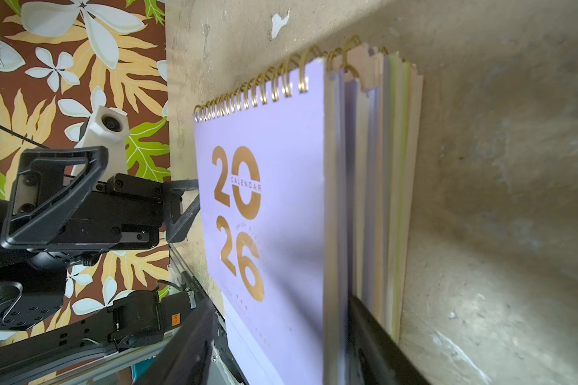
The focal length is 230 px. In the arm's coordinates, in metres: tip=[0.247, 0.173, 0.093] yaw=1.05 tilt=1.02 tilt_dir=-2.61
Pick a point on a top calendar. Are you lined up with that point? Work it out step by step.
Top calendar: pixel (271, 208)
Spot straight below the gripper: (288, 307)
Error right in the image ≈ -0.007 m
Error up in the image ≈ 0.040 m
Image right, in the arm's axes = (cos(yaw), sin(yaw)) = (cos(1.05), sin(1.05)) = (0.498, 0.867)
Image up, in the arm's axes = (-sin(yaw), cos(yaw)) = (-0.867, 0.498)
Move = error right × image right + error up × image up = -0.007 × (0.498, 0.867) + 0.040 × (-0.867, 0.498) = (-0.038, 0.014) m
Goal = tip + move = (0.247, 0.173) + (-0.038, 0.014) = (0.209, 0.187) m
Distance to move = √((-0.038)² + 0.014²) = 0.040 m
Lined up (within 0.02 m)? 0.040 ≥ 0.02, so no
